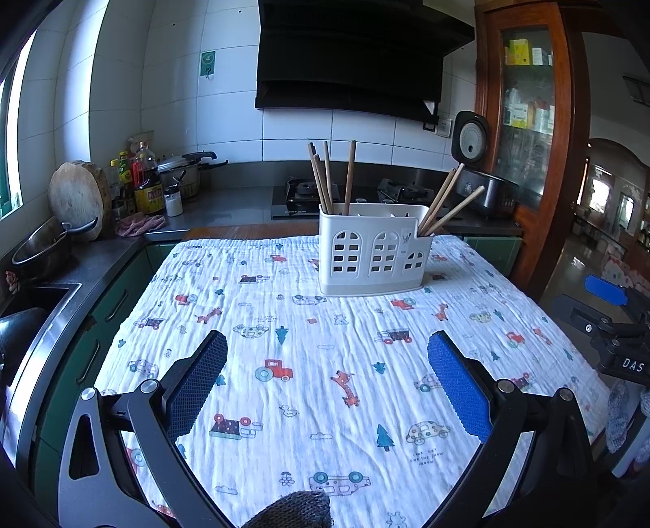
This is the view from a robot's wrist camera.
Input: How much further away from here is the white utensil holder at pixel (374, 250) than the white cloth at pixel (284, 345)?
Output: About 6.5 cm
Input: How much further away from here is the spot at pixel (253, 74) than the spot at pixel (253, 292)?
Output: About 46.0 cm
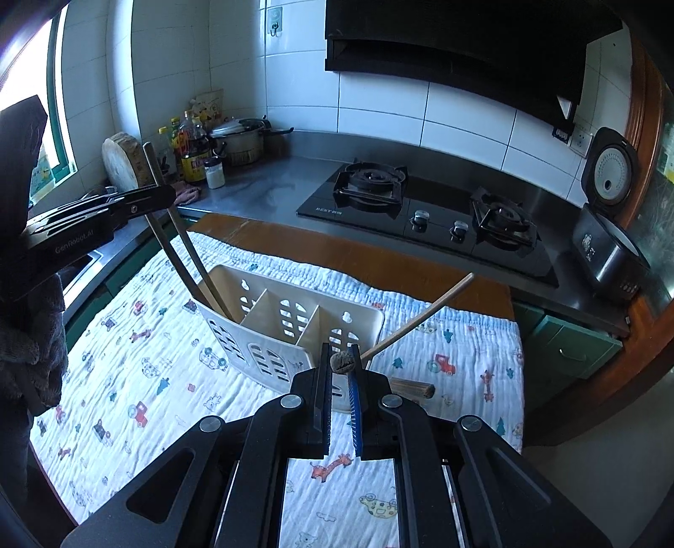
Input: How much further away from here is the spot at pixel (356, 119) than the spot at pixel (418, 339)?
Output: About 46.2 cm
